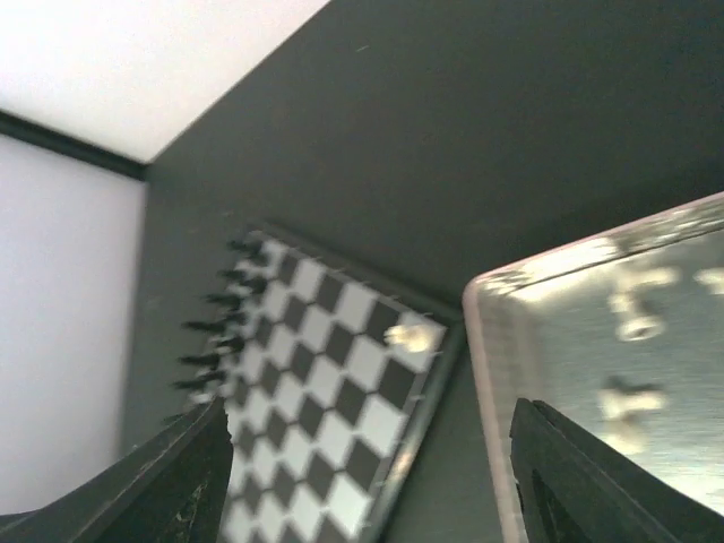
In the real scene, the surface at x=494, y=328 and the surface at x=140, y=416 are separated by 53.3 cm, point to point.
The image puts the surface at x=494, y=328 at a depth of 25.4 cm.
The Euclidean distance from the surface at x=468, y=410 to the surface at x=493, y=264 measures 9.5 cm.
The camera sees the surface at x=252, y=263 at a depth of 45.1 cm.
